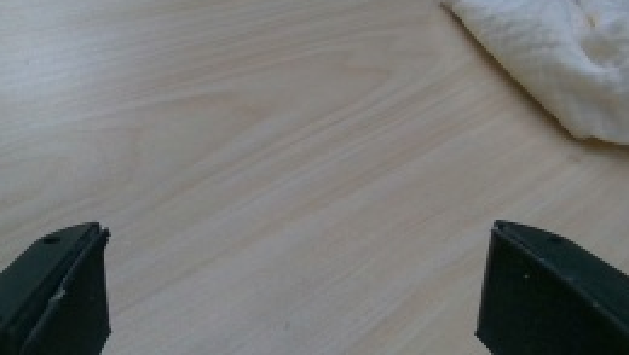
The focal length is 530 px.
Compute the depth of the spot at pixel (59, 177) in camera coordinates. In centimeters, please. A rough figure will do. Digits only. 17
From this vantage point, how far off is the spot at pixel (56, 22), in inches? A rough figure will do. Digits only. 9
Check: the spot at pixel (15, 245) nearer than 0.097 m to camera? No
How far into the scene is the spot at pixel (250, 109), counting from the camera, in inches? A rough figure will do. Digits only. 9
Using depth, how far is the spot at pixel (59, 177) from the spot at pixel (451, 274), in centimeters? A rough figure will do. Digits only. 14
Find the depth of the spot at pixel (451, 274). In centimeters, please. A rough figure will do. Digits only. 19
